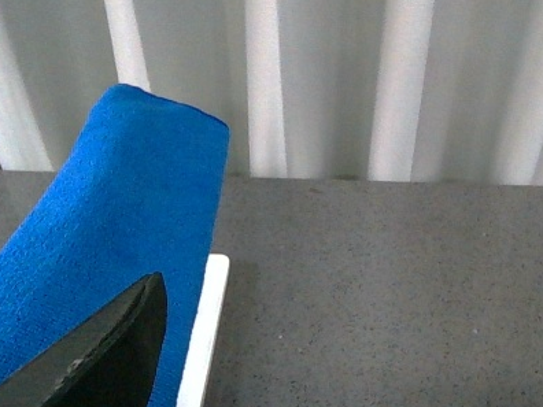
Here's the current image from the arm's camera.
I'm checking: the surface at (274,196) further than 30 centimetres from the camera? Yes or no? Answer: yes
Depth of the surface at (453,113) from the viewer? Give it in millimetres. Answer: 626 millimetres
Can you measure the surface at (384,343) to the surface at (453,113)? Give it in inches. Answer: 12.2 inches
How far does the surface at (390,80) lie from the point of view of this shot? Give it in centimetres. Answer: 58.7 centimetres
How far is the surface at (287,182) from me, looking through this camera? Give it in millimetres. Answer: 659 millimetres
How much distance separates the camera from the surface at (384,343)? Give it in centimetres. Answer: 44.8 centimetres
